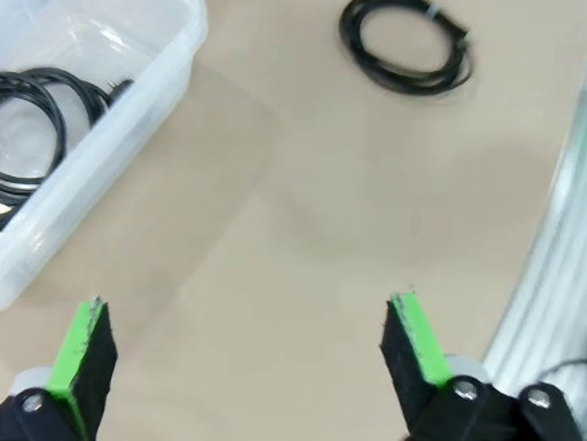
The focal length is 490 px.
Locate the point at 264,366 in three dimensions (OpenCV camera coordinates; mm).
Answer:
(-23, 122, 391)

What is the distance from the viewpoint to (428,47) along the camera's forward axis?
0.533m

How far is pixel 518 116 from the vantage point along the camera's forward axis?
0.522 m

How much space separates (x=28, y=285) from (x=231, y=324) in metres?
0.184

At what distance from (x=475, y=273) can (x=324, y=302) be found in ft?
0.507

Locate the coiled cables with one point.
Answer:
[8, 147]

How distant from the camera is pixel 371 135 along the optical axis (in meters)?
0.480

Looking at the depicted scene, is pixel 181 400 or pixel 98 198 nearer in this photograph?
pixel 181 400

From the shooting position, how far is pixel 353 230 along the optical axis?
44.3cm

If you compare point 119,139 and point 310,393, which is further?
point 310,393

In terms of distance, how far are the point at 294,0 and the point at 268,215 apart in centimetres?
26.9

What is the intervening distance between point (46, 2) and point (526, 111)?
1.805 feet

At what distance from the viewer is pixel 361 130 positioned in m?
0.480

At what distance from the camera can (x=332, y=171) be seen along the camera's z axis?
1.507ft

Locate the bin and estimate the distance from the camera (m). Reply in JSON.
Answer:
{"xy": [174, 54], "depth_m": 0.347}

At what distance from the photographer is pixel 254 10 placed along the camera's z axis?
51.3 centimetres

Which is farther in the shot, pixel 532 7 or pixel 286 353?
pixel 532 7

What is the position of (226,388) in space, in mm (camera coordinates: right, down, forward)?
(-53, 138, 380)

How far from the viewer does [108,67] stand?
0.453 meters
